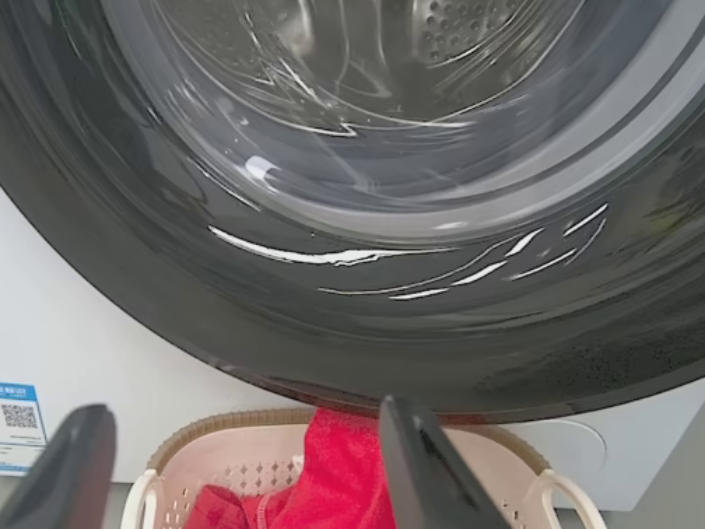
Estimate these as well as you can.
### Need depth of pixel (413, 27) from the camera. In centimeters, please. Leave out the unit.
38.0

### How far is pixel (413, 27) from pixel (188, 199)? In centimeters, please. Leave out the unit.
15.5

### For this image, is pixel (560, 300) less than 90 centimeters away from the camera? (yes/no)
yes

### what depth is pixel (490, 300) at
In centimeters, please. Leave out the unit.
41.7

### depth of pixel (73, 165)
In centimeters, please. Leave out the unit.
36.4

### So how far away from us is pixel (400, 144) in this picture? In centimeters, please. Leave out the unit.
41.0

